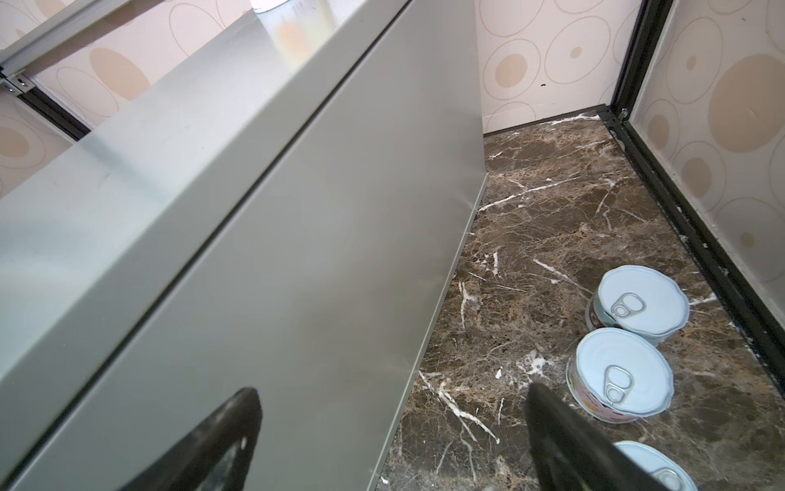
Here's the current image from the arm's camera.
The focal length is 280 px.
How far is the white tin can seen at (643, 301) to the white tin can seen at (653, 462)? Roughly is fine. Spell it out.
one hundred thirty-seven millimetres
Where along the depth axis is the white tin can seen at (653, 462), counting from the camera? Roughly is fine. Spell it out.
two hundred twenty-six millimetres
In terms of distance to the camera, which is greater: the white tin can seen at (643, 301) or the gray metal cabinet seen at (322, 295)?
the white tin can
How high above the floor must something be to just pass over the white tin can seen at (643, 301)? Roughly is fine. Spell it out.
sixty-one millimetres
